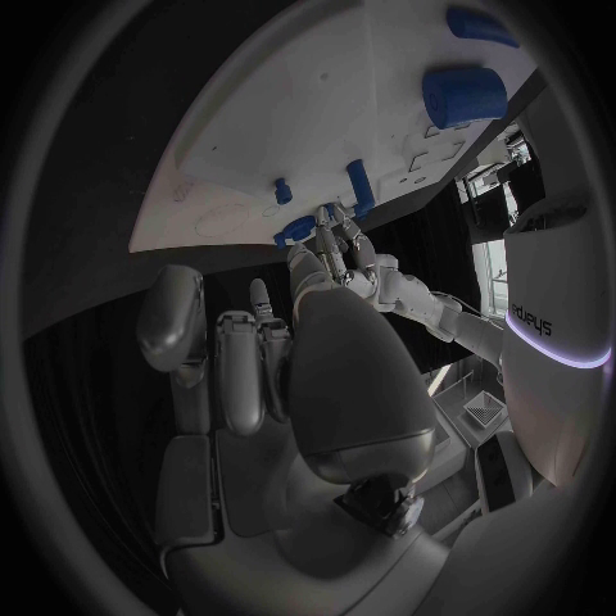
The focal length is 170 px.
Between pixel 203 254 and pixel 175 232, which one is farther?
pixel 203 254

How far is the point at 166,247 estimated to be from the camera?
0.490 ft

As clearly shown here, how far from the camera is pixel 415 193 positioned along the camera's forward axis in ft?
1.132

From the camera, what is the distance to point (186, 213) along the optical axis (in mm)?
124

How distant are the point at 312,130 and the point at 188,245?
17.6 cm

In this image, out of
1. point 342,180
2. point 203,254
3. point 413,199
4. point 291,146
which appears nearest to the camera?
point 291,146

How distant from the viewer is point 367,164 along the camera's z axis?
0.469ft

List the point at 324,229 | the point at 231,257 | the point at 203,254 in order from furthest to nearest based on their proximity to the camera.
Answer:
the point at 231,257
the point at 324,229
the point at 203,254

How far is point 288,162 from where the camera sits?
10.6 centimetres

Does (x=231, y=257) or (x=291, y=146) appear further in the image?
(x=231, y=257)

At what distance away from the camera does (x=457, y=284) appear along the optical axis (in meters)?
1.106

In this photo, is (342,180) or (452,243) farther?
(452,243)

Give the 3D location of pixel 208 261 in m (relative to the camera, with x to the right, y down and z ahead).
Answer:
(-0.165, -0.064, 0.267)

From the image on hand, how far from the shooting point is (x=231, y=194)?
0.438 feet

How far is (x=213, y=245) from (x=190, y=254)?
3.4 centimetres

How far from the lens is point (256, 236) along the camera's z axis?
0.263 metres

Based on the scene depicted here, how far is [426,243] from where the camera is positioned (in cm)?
118.2

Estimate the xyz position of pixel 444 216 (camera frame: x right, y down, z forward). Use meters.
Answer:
(1.152, -0.600, 1.064)

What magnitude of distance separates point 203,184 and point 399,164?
233 mm

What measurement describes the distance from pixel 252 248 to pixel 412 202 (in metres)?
0.476

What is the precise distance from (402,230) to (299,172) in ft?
4.478

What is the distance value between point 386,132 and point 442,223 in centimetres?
149.6

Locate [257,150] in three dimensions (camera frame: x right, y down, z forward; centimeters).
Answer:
(-2.7, -7.4, 8.3)
